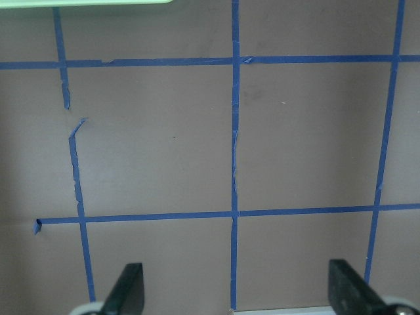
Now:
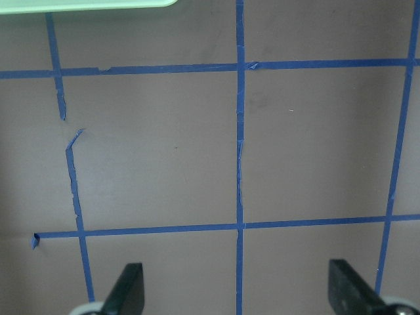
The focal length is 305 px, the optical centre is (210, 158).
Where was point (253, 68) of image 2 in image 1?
[248, 62]
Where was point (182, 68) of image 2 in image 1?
[181, 61]
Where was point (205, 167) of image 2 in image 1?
[202, 156]
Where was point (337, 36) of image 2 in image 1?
[326, 33]
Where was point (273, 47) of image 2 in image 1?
[267, 43]
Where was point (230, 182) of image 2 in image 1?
[225, 171]
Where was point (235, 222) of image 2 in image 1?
[230, 210]
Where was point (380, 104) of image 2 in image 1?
[367, 97]
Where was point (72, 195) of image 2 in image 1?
[74, 182]
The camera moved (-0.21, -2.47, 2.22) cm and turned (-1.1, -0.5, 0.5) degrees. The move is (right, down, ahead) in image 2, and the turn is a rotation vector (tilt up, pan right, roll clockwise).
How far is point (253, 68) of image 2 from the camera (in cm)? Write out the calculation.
Same point in image 1: (248, 62)
Lens distortion: small
Without the rotation = (248, 62) rotated by (1.1, 0.5, -0.5) degrees = (250, 55)
Shift in y = 55 - 68 = -13 px
Pixels from centre = 55 - 158 = -103 px
Depth = (focal length × move down - pixels from centre × move ahead) / shift = (305 × (-2.47) - (-103) × 2.22) / (-13) = (-753.35 - (-228.66)) / (-13) = -524.69 / (-13) = 40.4 cm
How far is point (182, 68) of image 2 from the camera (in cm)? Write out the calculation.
Same point in image 1: (181, 61)
Lens distortion: small
Without the rotation = (181, 61) rotated by (1.1, 0.5, -0.5) degrees = (183, 55)
Shift in y = 55 - 68 = -13 px
Pixels from centre = 55 - 158 = -103 px
Depth = (focal length × move down - pixels from centre × move ahead) / shift = (305 × (-2.47) - (-103) × 2.22) / (-13) = (-753.35 - (-228.66)) / (-13) = -524.69 / (-13) = 40.4 cm
